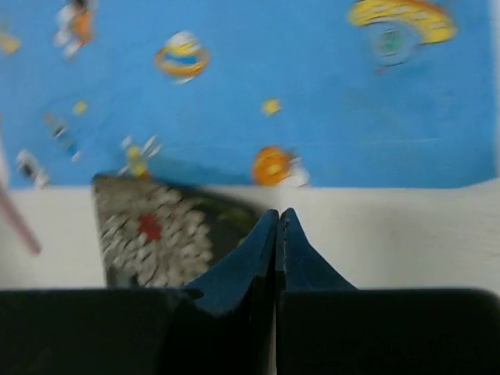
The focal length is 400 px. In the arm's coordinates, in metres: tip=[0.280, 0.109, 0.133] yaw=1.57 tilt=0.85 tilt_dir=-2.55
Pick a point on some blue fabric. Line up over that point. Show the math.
Blue fabric: pixel (388, 105)
Going straight down, the gripper lands at: (383, 163)
Gap right in the picture ≈ 0.002 m
Gap up in the picture ≈ 0.035 m
Picture right, in the arm's axes = (cos(yaw), sin(yaw)) = (cos(1.57), sin(1.57)) = (0.001, 1.000)
Picture up, in the arm's axes = (-sin(yaw), cos(yaw)) = (-1.000, 0.001)
Move = gap right · picture right + gap up · picture up = 0.002 · (0.001, 1.000) + 0.035 · (-1.000, 0.001) = (-0.035, 0.002) m
Goal = tip + move = (0.280, 0.109) + (-0.035, 0.002) = (0.245, 0.111) m
Distance to move = √((-0.035)² + 0.002²) = 0.035 m
Already lined up (within 0.02 m)? 0.035 ≥ 0.02, so no
